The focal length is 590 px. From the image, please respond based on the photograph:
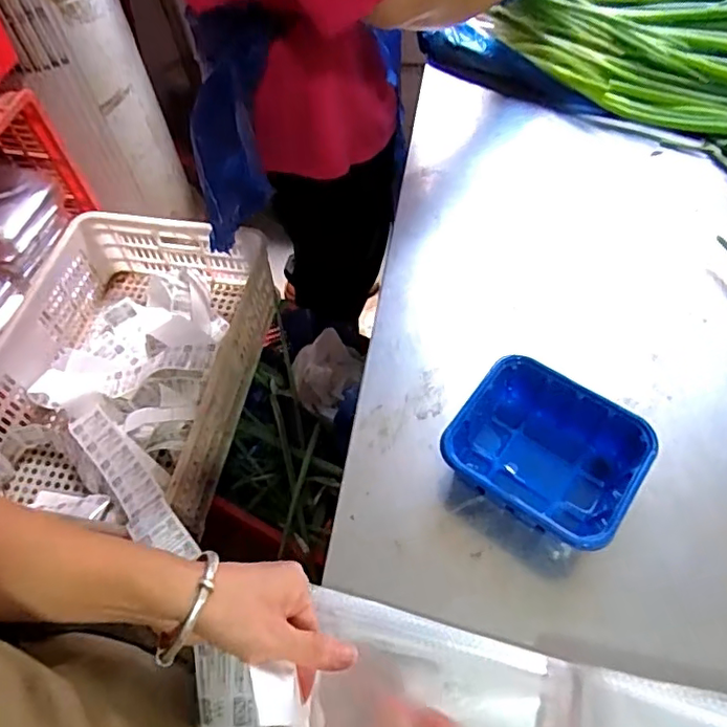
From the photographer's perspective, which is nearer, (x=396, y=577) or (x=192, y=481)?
(x=396, y=577)

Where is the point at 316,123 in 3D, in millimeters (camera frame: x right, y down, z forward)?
(-62, -317, 781)

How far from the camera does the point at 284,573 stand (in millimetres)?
390

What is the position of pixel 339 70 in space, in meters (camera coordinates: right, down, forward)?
(-0.028, -0.351, 0.709)

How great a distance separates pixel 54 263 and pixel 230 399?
51.1 centimetres

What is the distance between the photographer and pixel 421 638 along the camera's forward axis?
437 mm

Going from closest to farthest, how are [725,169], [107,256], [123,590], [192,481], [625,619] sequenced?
[123,590] → [625,619] → [725,169] → [192,481] → [107,256]

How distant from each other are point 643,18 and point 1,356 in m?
1.147

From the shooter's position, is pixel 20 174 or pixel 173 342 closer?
pixel 173 342

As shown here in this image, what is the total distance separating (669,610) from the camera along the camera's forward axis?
0.453 metres

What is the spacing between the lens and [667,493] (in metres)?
0.501

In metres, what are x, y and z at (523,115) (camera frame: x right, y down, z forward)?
(0.208, -0.322, 0.770)

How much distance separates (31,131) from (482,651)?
1283 mm

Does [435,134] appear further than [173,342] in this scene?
No

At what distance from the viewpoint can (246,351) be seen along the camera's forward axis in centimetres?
111.6

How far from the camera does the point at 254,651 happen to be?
0.352 m

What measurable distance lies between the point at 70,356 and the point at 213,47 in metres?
0.696

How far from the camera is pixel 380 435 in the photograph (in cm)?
53.9

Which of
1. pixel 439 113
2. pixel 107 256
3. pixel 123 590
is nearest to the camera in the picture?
pixel 123 590

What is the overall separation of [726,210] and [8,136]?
1.307 meters

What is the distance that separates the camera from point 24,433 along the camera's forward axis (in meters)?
1.056

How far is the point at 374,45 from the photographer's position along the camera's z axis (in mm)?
699

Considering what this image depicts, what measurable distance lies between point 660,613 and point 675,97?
0.610 m
